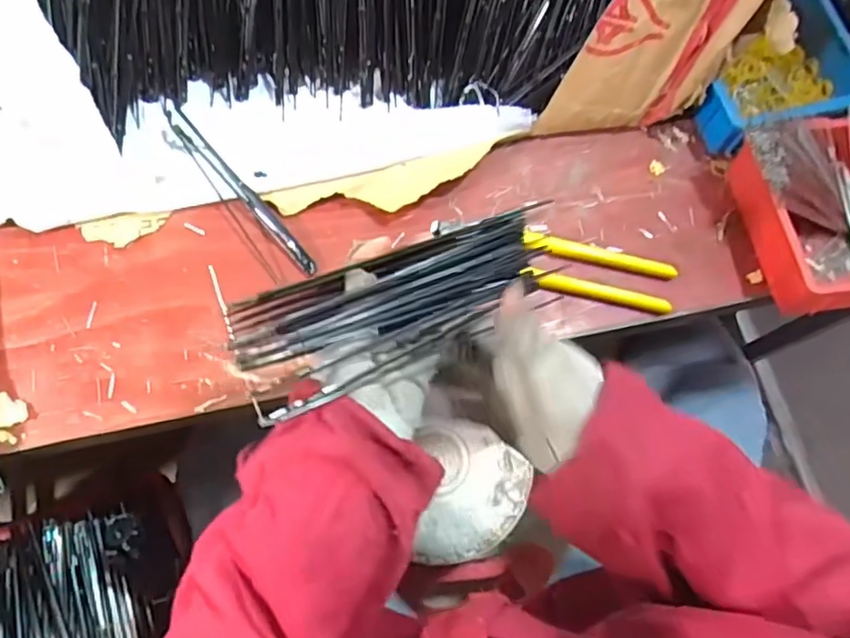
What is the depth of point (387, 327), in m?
0.347
